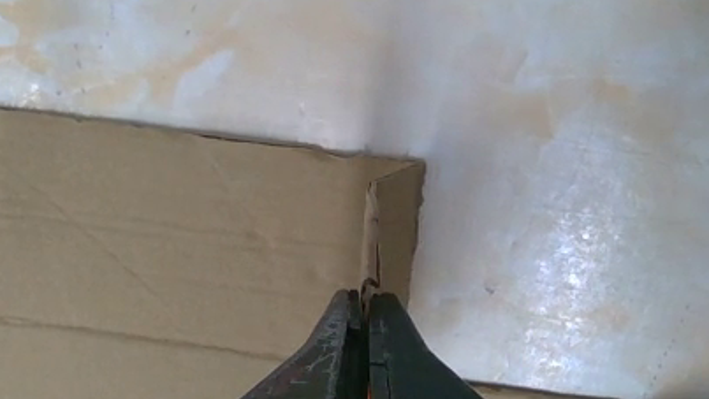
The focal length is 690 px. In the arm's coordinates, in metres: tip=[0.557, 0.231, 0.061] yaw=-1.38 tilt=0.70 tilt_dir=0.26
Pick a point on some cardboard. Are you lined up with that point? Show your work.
Cardboard: at (23, 266)
Going straight down, the gripper lands at: (369, 274)
Error right in the image ≈ -0.096 m
Error up in the image ≈ -0.001 m
Image right, in the arm's axes = (cos(yaw), sin(yaw)) = (cos(-1.38), sin(-1.38)) = (0.190, -0.982)
Image up, in the arm's axes = (-sin(yaw), cos(yaw)) = (0.982, 0.190)
Move = error right * image right + error up * image up = -0.096 * (0.190, -0.982) + (-0.001) * (0.982, 0.190) = (-0.019, 0.094) m
Target = tip + move = (0.557, 0.231) + (-0.019, 0.094) = (0.538, 0.325) m
Distance to move = sqrt((-0.019)^2 + 0.094^2) = 0.096 m
Lined up (within 0.02 m)? 0.096 >= 0.02, so no
